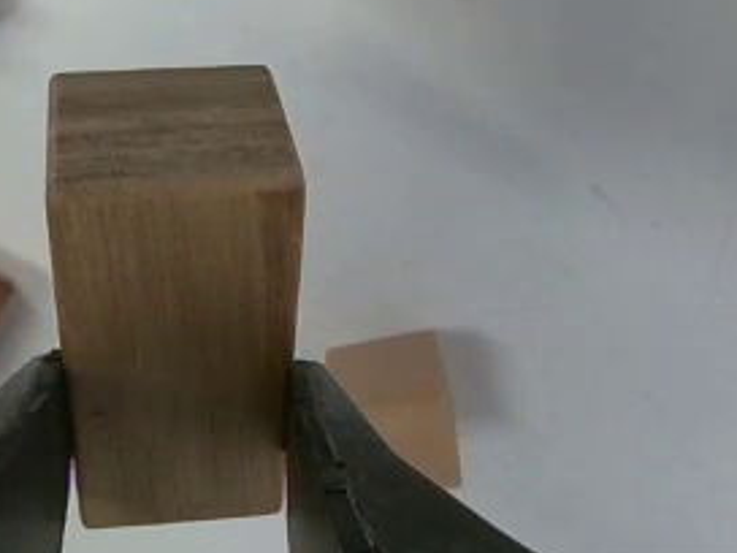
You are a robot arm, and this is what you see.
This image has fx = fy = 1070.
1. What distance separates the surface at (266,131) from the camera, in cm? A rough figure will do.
13
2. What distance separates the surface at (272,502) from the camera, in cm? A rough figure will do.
15
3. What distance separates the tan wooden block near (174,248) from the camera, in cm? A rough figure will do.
13
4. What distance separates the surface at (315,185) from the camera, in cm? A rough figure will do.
27
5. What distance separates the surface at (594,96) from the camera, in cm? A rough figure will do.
26
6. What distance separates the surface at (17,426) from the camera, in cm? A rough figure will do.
11
